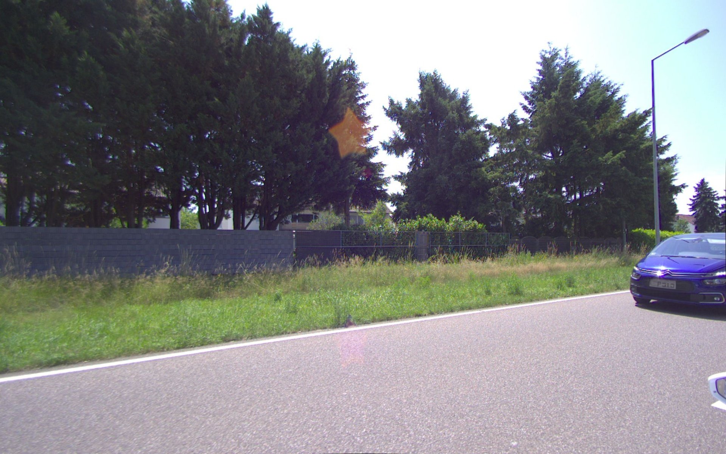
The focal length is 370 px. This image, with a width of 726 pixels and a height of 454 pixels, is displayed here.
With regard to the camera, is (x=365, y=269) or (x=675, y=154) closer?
(x=365, y=269)

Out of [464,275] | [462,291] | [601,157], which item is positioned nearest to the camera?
[462,291]

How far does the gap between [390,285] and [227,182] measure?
22.6 feet

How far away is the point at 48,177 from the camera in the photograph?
422 inches

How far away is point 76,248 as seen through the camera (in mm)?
13140

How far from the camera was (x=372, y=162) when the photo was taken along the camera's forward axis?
22717 millimetres

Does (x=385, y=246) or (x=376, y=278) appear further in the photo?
(x=385, y=246)

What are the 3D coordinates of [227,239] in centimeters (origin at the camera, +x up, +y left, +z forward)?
(-39, 588, 1583)

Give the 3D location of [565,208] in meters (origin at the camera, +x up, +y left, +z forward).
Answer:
(1.79, -17.51, 32.64)

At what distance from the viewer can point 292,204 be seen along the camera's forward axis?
15.8 m

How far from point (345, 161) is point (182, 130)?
7.02 m

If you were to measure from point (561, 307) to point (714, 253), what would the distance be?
3712 millimetres

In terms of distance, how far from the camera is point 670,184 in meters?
30.8

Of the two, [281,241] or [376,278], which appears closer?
[376,278]

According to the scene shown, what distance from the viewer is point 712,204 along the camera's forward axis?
2631 inches

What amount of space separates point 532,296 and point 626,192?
21321mm

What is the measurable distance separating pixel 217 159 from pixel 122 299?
21.0ft

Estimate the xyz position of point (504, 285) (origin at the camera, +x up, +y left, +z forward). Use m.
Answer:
(-1.43, -3.68, 9.90)

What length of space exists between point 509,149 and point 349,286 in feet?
68.2

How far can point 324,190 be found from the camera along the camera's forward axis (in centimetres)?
1621

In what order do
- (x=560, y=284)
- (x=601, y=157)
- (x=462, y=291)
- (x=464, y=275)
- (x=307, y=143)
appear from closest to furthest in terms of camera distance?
(x=462, y=291) < (x=560, y=284) < (x=464, y=275) < (x=307, y=143) < (x=601, y=157)

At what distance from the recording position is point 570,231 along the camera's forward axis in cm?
2898

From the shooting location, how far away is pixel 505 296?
28.5 feet
